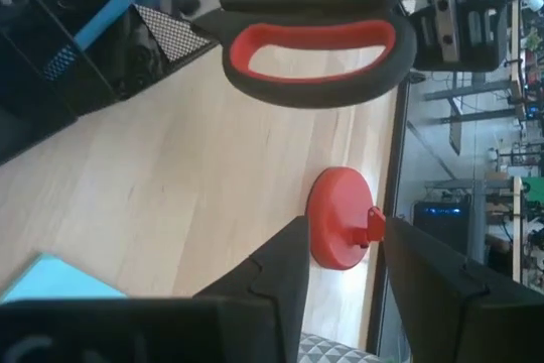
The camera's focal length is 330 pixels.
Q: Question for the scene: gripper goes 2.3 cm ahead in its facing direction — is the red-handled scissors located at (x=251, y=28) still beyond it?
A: yes
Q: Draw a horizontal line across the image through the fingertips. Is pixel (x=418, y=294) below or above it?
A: In the image, pixel (x=418, y=294) is below the fingertips.
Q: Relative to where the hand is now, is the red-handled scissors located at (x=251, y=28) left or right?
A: The red-handled scissors located at (x=251, y=28) is positioned to the gripper's left.
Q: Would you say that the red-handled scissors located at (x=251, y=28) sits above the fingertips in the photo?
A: Yes.
